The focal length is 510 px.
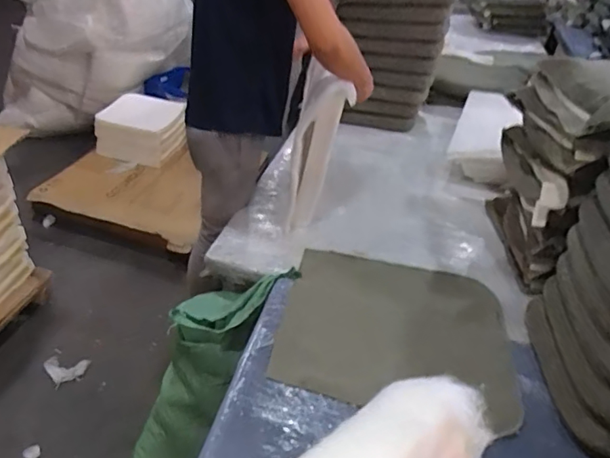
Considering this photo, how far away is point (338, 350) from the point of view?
1.064m

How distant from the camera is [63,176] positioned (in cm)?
259.8

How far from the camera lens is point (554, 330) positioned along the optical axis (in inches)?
46.03

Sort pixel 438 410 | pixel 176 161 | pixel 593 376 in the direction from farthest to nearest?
pixel 176 161, pixel 593 376, pixel 438 410

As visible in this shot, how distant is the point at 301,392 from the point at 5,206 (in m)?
1.321

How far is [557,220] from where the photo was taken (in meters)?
1.285

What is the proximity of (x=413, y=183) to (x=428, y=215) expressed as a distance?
23.6 cm

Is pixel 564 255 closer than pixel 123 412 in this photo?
Yes

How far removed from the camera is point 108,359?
1797mm

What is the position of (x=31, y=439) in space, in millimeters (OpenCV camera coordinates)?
(-845, 654, 1452)

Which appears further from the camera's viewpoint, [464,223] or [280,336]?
[464,223]

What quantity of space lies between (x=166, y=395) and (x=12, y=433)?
549mm

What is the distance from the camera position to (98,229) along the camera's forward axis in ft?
7.731

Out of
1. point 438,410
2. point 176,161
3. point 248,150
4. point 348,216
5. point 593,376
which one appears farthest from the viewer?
point 176,161

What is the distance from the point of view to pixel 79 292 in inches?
80.91

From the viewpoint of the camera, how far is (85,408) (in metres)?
1.545

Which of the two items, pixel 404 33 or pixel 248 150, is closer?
pixel 248 150

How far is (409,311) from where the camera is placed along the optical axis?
1.220m

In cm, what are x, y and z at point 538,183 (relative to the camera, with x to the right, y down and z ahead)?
(53.4, -10.7, 135.4)

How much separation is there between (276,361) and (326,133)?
0.651 m

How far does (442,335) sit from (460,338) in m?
0.040

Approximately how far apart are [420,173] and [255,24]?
36.65 inches

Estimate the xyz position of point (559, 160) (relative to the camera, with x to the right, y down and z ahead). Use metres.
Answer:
(0.533, -0.147, 1.249)
